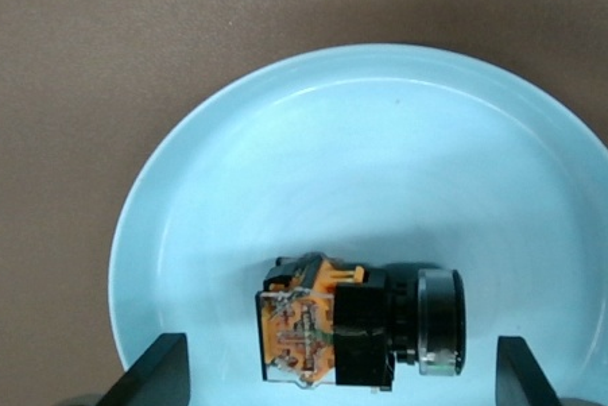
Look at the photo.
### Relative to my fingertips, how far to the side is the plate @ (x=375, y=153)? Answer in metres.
Something like 0.010 metres right.

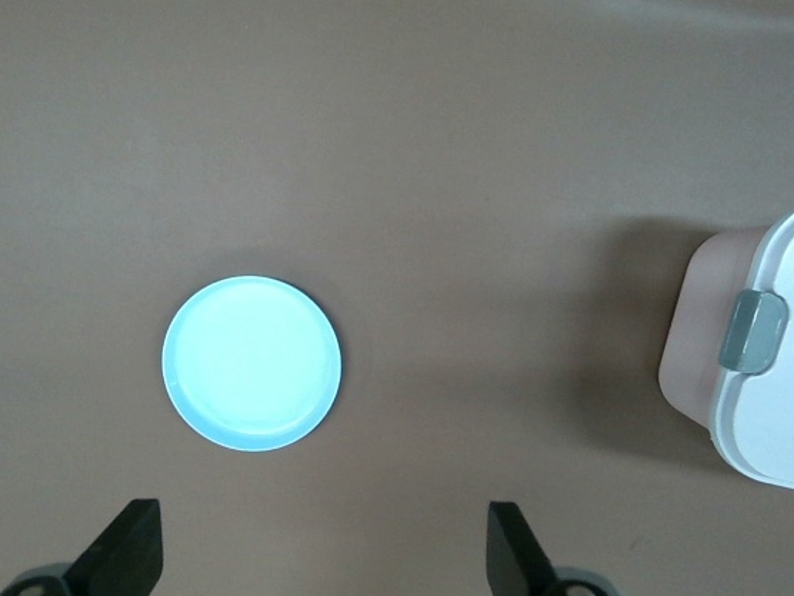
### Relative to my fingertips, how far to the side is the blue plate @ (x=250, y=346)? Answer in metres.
Something like 0.104 metres left.

